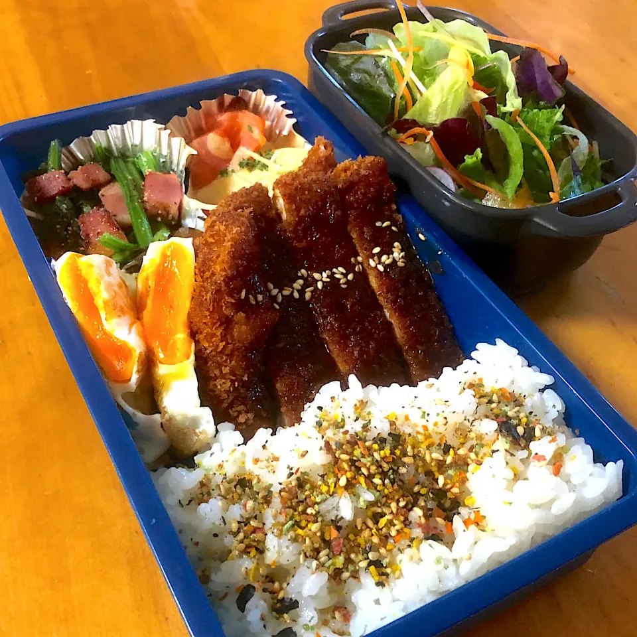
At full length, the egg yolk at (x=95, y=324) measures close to 4.4 centimeters.
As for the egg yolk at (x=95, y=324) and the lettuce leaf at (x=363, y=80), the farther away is the lettuce leaf.
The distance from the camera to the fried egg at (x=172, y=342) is 30.4 centimeters.
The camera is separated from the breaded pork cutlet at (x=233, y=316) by 30.2 centimeters.
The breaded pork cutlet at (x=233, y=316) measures 2.9 centimeters across.
